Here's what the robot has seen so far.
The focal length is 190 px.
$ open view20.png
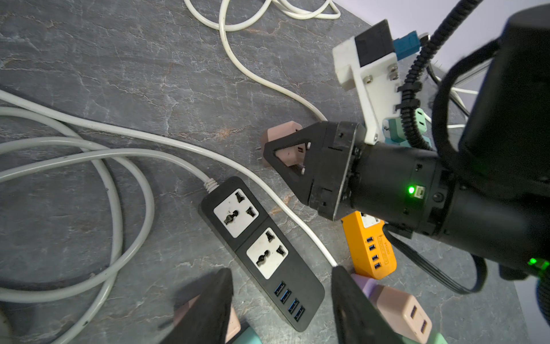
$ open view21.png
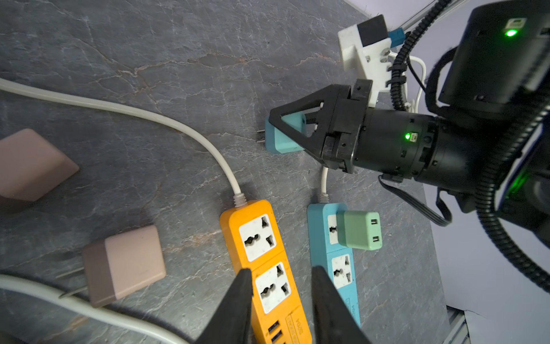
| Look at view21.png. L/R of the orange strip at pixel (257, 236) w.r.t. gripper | left |
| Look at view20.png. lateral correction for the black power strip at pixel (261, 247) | left: 0.6 inches |
